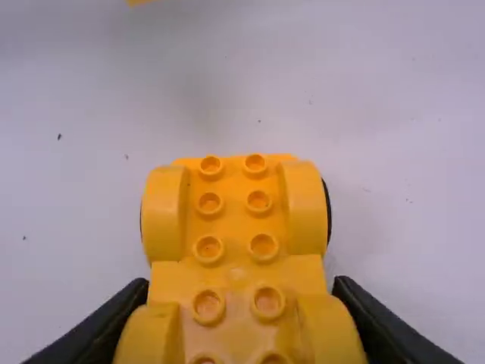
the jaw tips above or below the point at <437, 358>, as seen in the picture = above
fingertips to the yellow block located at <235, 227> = 1in
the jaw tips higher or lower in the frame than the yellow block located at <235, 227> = lower
